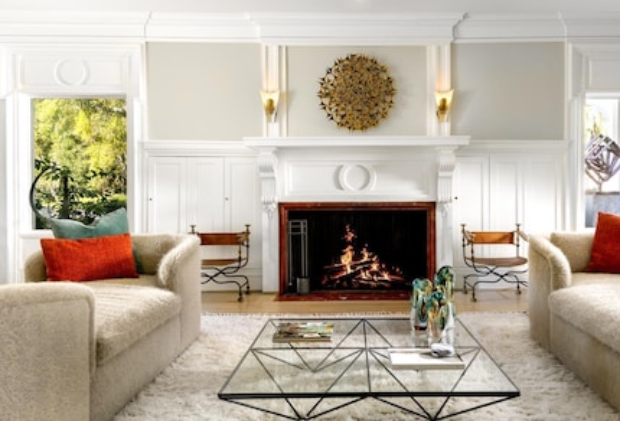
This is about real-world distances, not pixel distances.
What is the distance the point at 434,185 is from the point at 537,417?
287 cm

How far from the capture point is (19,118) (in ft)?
16.9

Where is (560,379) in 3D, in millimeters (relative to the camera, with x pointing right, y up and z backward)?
(1224, -829, -2419)

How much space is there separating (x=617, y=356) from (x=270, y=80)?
12.4 feet

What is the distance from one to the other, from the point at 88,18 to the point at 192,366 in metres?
3.68

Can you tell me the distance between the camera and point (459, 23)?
4702mm

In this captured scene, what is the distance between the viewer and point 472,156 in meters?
4.76

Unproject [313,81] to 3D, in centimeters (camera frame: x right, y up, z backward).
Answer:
(4, 122, -489)

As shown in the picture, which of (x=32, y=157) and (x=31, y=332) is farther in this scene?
(x=32, y=157)

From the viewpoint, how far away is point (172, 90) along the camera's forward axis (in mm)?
5038

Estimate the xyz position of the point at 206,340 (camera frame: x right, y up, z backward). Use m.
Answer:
(-0.63, -0.81, -3.29)

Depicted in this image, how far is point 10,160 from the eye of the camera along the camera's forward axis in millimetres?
5107

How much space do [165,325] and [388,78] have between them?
312 centimetres

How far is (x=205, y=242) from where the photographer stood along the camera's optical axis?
4.79m

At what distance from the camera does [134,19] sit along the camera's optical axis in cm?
496

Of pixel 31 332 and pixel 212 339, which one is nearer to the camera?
pixel 31 332

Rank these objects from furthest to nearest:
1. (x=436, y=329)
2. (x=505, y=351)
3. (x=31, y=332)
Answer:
(x=505, y=351) > (x=436, y=329) > (x=31, y=332)

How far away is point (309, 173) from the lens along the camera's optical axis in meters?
4.80

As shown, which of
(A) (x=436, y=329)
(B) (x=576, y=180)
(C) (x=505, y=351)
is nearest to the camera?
(A) (x=436, y=329)

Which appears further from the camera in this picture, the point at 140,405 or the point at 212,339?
the point at 212,339

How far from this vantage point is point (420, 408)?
2145 millimetres

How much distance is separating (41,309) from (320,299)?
9.84ft

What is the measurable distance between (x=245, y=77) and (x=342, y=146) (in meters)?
1.18
